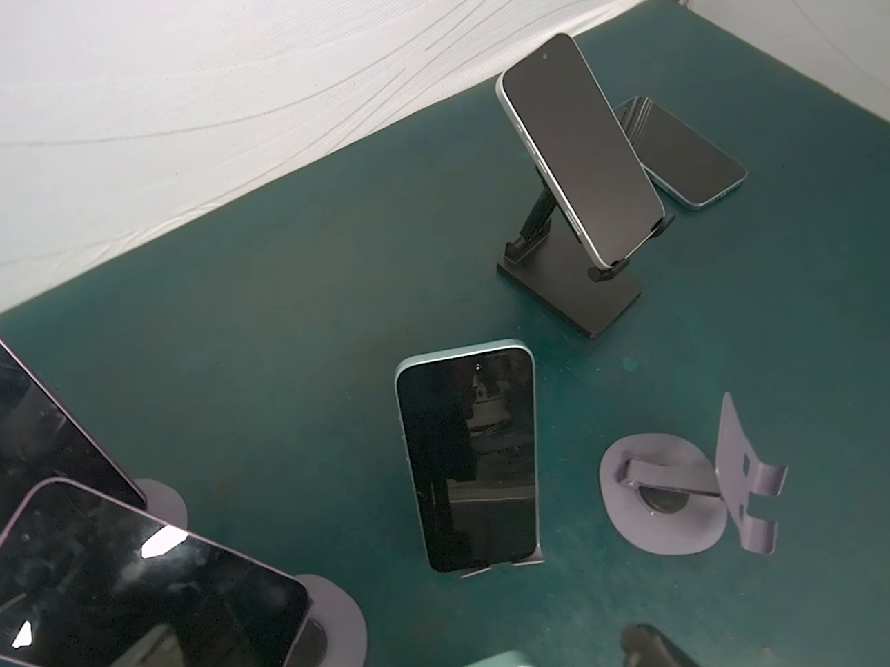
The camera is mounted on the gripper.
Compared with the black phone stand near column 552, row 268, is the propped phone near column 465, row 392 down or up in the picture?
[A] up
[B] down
[B]
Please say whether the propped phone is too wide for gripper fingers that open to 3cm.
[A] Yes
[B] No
[A]
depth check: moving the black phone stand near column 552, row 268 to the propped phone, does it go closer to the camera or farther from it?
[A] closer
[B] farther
[A]
